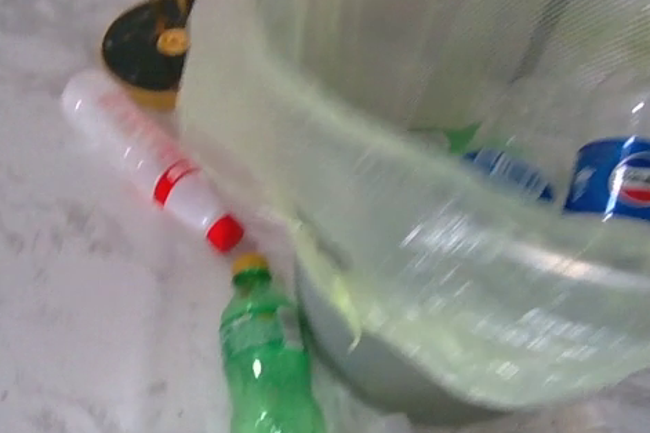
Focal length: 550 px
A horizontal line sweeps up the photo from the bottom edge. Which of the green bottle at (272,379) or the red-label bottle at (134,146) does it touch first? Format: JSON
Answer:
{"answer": "the green bottle"}
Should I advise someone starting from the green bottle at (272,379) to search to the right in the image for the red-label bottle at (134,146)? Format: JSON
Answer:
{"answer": "no"}
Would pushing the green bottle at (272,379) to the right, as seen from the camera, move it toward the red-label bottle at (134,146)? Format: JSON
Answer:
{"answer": "no"}
